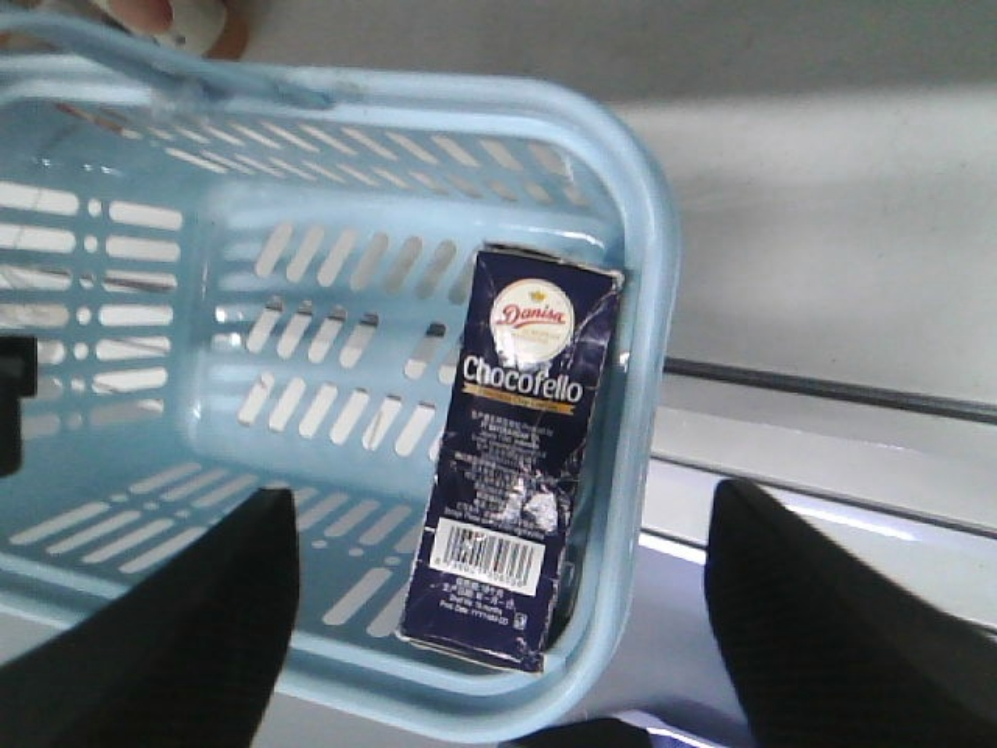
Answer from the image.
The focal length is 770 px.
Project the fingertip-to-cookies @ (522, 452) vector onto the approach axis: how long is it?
8.2 cm

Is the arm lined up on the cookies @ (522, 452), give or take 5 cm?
yep

